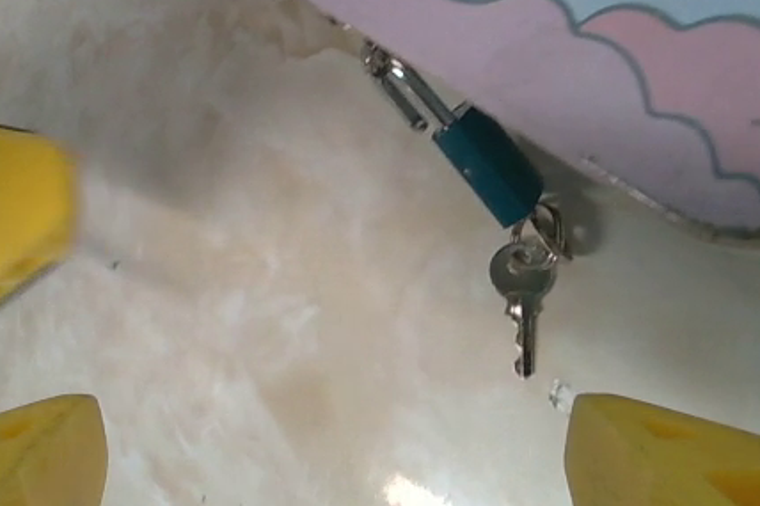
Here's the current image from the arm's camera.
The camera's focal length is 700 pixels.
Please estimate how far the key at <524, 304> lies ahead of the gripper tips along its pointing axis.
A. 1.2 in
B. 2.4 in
B
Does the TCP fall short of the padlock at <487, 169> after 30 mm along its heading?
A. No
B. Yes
B
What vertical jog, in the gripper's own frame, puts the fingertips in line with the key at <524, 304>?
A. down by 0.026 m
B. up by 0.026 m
A
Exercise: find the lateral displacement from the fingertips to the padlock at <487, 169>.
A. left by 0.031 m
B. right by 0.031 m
B
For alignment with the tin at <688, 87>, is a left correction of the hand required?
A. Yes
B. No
B
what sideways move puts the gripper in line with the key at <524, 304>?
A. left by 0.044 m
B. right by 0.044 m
B
